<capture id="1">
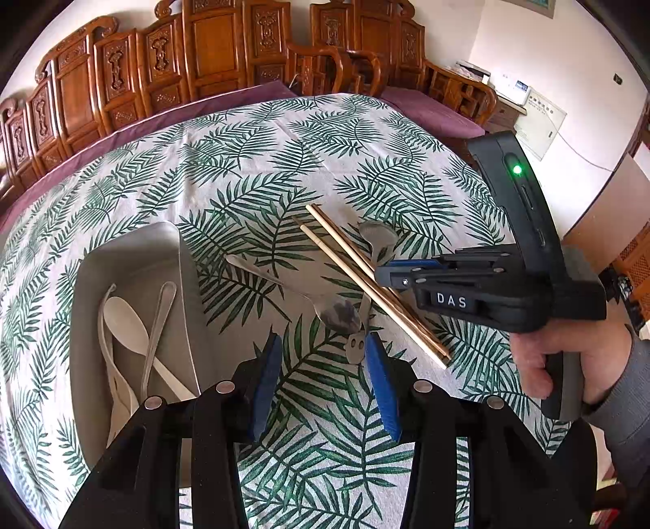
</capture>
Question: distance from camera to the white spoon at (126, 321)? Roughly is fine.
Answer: around 167 mm

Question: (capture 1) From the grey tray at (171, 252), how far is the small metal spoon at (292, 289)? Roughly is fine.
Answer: around 127 mm

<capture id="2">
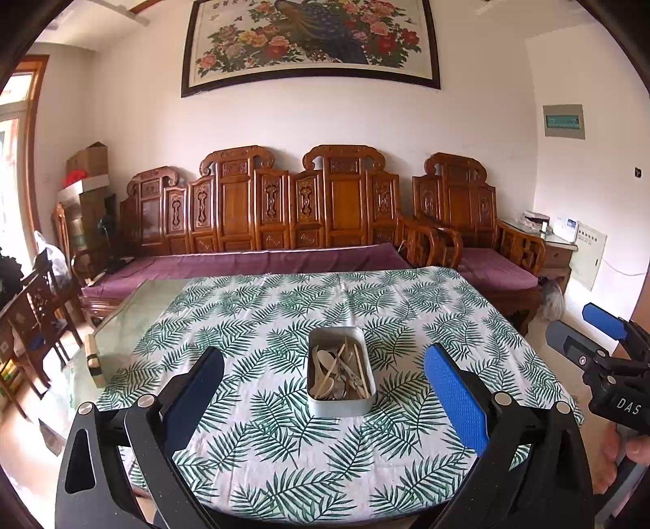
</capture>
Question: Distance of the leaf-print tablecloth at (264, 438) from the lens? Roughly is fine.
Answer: around 354 mm

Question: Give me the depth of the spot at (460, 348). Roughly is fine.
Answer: around 542 mm

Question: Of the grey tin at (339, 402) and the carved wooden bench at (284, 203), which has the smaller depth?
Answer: the grey tin

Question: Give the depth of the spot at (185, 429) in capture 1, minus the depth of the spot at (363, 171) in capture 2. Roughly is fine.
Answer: -1391 mm

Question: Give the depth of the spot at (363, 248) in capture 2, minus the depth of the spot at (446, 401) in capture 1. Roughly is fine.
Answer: 1432 mm

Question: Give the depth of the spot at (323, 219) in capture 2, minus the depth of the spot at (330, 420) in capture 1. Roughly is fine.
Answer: 1351 mm

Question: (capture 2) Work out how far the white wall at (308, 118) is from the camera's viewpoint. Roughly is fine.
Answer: around 1352 mm

